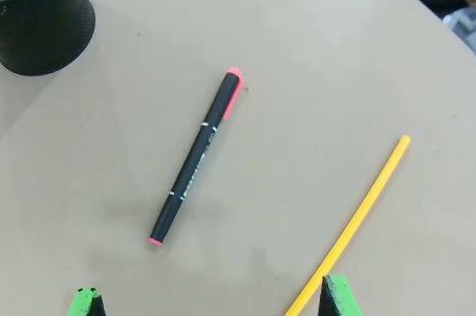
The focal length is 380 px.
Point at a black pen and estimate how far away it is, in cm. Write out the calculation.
Pixel: (196, 159)
Edges: (152, 243), (238, 71)
Size in pixels = √((238 − 152)² + (243 − 71)²) = 192 px
Physical size ≈ 13.1 cm
Distance = focal length × physical size ÷ size in pixels = 380 × 13.1 ÷ 192 = 25.9 cm
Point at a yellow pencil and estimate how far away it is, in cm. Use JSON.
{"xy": [347, 232], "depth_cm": 25.9}
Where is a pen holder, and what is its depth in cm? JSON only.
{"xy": [22, 2], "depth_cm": 15.8}
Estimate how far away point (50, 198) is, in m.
0.237
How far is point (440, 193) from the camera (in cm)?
27.8
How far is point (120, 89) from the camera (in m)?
0.249
